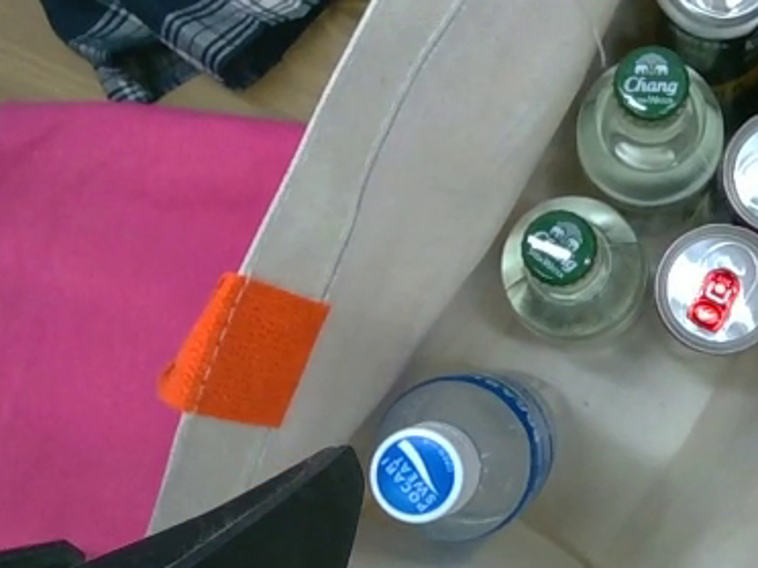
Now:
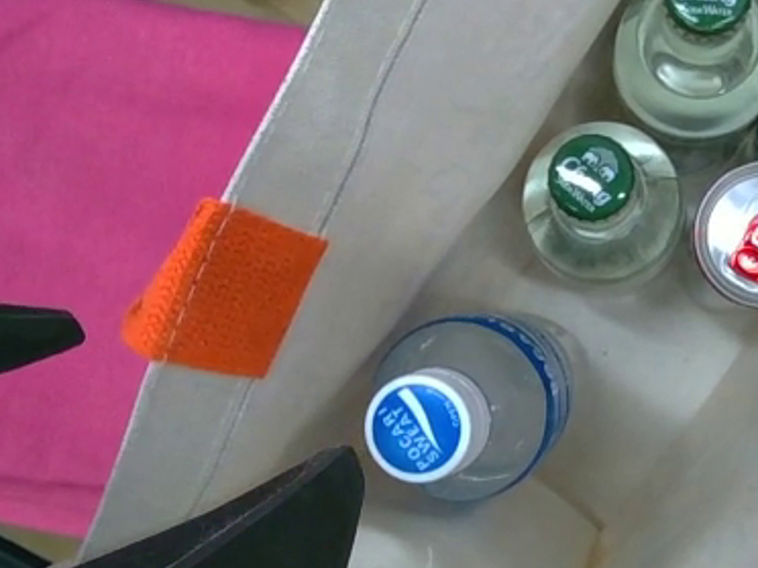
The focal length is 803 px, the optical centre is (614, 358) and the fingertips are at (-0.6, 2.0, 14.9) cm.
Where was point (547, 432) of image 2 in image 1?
[532, 475]
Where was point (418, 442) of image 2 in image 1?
[417, 487]
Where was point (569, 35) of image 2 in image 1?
[535, 123]
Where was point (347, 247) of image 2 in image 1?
[347, 311]
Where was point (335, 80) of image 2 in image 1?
[329, 169]
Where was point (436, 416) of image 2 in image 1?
[432, 463]
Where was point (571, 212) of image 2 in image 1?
[543, 279]
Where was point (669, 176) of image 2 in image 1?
[630, 241]
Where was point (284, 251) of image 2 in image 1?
[292, 315]
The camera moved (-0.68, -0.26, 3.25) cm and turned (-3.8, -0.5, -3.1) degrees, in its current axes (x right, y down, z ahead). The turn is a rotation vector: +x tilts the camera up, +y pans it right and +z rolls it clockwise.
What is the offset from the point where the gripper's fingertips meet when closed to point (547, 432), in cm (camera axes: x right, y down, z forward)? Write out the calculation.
Match in image 1: (532, 475)
Lens distortion: small
Without the rotation = (532, 475) rotated by (3.8, 0.5, 3.1) degrees = (535, 417)
Disparity in y = 417 - 432 = -15 px
Pixels from centre = 417 - 358 = 59 px
Depth = (focal length * move down - pixels from centre * move ahead) / disparity = (803 * (-0.26) - 59 * 3.25) / (-15) = (-208.78 - 191.75) / (-15) = -400.53 / (-15) = 26.7 cm
Right of the camera = (x - centre x) * depth / focal length = (547 - 614) * 26.7 / 803 = -2.2 cm
Down from the camera = (y - centre y) * depth / focal length = (432 - 358) * 26.7 / 803 = 2.5 cm
From the fingertips = (right, down, depth) - fingertips = (-2.2, 2.5, 26.7) - (-0.6, 2.0, 14.9) = (-1.6, 0.5, 11.8) cm
Between the fingers? no
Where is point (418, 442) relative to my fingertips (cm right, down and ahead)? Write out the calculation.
Match in image 1: (417, 487)
Lens distortion: small
Without the rotation = (417, 487) rotated by (3.8, 0.5, 3.1) degrees = (421, 422)
Disparity in y = 422 - 442 = -20 px
Pixels from centre = 422 - 358 = 64 px
Depth = (focal length * move down - pixels from centre * move ahead) / disparity = (803 * (-0.26) - 64 * 3.25) / (-20) = (-208.78 - 208) / (-20) = -416.78 / (-20) = 20.8 cm
Right of the camera = (x - centre x) * depth / focal length = (418 - 614) * 20.8 / 803 = -5.1 cm
Down from the camera = (y - centre y) * depth / focal length = (442 - 358) * 20.8 / 803 = 2.2 cm
From the fingertips = (right, down, depth) - fingertips = (-5.1, 2.2, 20.8) - (-0.6, 2.0, 14.9) = (-4.5, 0.2, 5.9) cm
Between the fingers? no
